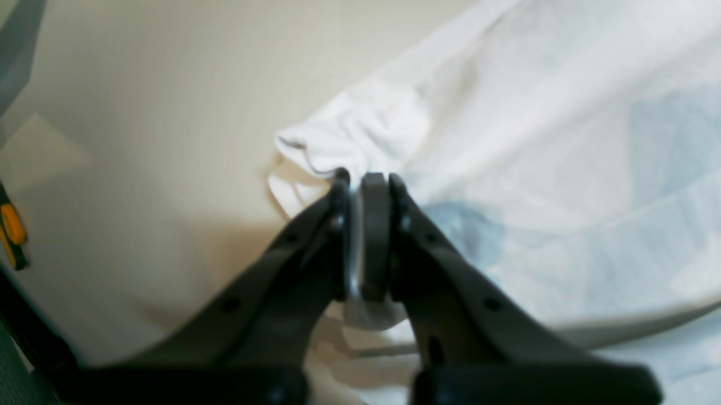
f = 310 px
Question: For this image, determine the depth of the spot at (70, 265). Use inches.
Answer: It's roughly 13.1 in from the lens.

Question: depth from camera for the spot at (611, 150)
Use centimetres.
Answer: Roughly 10.4 cm from the viewpoint.

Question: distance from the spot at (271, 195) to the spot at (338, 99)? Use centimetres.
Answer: The distance is about 6.5 cm.

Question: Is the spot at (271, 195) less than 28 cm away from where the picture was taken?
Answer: Yes

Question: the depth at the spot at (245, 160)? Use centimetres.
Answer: Somewhere near 16.8 cm.

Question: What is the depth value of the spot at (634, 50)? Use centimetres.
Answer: It's roughly 9.3 cm from the lens.

